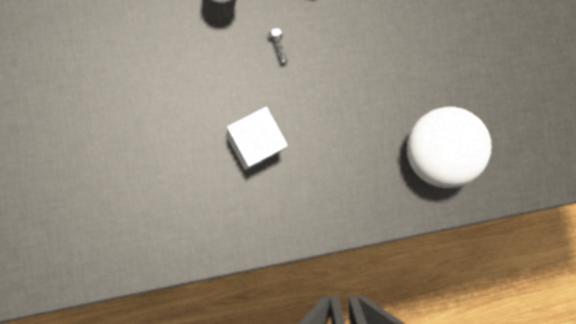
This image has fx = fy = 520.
The distance from the fingertips to point (x=144, y=120) is 285 mm.
In the pointing direction, the distance still to close between the jaws and the bolt is 292 mm.
From the hand camera's perspective, the bolt is offset from the gripper centerline by 41 mm up.
Measured sideways from the fingers, the position of the bolt is 20 mm to the left.
Distance from the fingertips to the block: 245 mm.
